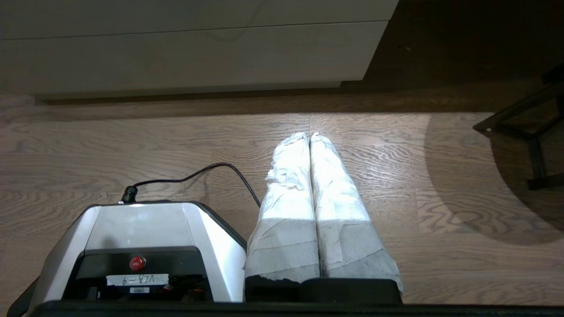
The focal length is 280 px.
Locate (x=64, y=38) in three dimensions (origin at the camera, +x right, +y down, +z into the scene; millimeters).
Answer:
(-458, -254, 587)

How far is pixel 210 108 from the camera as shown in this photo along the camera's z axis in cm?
90.3

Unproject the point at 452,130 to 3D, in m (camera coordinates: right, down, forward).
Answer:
(0.503, -0.088, 0.838)

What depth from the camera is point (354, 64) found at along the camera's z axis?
2.369 feet

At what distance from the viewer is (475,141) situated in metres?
0.827

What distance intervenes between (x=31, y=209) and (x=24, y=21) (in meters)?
0.593

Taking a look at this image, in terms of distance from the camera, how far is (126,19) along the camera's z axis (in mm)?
537

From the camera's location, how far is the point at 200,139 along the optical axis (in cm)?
88.2

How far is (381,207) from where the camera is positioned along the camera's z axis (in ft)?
2.611

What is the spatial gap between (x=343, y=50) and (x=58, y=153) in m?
0.920

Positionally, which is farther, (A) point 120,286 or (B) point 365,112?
(B) point 365,112

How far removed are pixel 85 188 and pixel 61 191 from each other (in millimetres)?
80

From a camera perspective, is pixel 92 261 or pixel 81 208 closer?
pixel 92 261

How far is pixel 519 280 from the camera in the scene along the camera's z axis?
74.7 cm

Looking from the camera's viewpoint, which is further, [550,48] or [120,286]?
[550,48]

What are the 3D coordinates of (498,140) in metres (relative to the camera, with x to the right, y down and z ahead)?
(0.631, -0.057, 0.824)

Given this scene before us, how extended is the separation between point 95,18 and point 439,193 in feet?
3.012

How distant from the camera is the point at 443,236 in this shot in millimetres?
773

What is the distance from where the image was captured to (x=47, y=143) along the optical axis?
0.907m

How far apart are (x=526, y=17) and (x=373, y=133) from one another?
25.08 inches

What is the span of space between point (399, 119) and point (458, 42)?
0.336 m
